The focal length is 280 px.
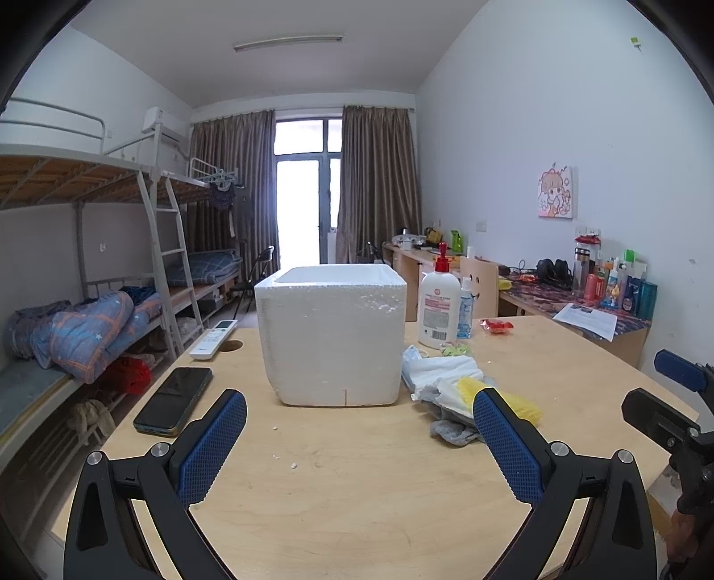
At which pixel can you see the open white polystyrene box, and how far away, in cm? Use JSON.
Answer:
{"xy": [333, 339], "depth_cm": 30.6}

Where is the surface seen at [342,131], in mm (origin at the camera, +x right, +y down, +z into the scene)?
(-215, -2409, 3121)

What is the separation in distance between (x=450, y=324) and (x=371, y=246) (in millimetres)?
2914

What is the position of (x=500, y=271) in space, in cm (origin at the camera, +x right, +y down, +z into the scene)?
(74.4, -20.7, 129.8)

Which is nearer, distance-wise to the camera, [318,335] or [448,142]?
[318,335]

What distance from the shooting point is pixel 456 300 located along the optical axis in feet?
1.51

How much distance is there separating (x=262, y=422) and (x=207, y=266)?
3.10 m

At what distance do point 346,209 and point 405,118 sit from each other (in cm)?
162.5

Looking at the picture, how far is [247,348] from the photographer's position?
496mm

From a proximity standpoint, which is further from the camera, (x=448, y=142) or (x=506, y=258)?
(x=448, y=142)

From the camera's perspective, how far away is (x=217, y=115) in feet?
9.23

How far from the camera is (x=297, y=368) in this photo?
31.6 centimetres

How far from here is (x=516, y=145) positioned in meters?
1.36

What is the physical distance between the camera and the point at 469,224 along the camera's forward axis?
222.6cm

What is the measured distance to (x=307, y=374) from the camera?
319mm

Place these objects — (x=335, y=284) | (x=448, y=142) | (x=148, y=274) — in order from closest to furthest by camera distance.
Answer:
(x=335, y=284) → (x=148, y=274) → (x=448, y=142)

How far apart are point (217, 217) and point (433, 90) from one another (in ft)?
10.67

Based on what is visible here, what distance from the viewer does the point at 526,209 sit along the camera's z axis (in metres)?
1.42

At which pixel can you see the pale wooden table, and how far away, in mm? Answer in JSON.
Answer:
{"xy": [357, 482], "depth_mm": 222}
